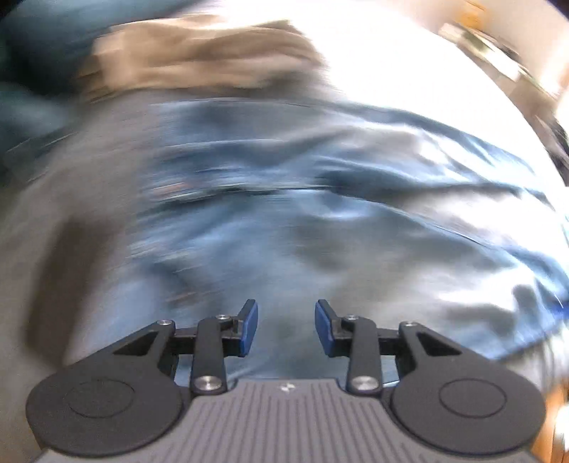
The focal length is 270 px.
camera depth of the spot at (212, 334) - 3.4 inches
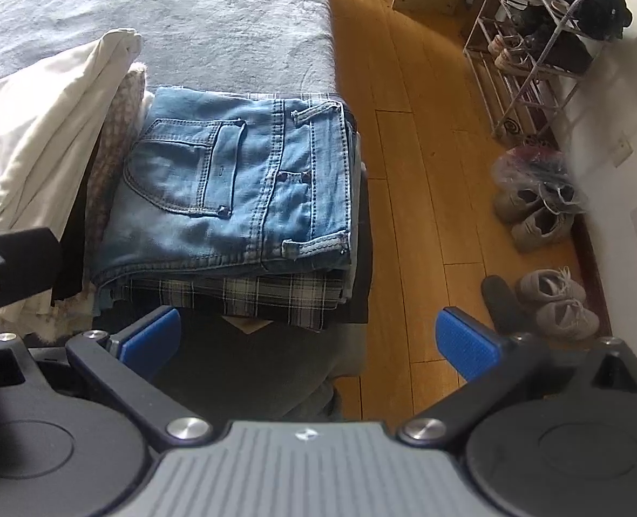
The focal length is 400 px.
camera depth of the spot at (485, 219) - 44.8 inches
